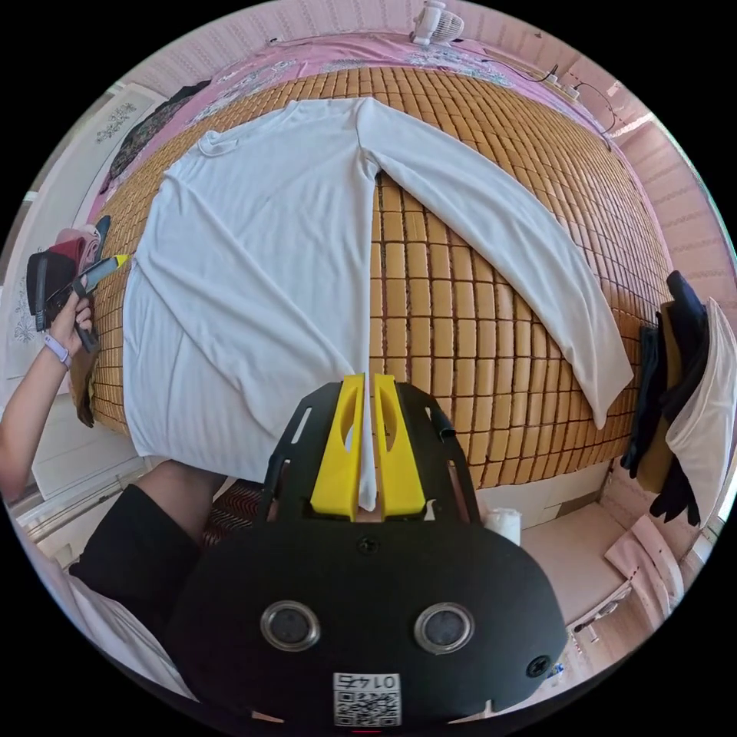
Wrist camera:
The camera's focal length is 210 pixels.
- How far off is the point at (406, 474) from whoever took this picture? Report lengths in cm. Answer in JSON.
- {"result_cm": 6.6}
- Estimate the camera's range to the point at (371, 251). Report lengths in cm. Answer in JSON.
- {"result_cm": 19.1}
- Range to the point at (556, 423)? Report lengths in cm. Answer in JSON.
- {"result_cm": 19.3}
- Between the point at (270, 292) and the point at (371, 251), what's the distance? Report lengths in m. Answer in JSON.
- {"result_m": 0.112}
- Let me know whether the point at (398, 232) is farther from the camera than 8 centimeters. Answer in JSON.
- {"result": true}
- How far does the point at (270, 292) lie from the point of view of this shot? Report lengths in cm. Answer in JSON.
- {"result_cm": 20.2}
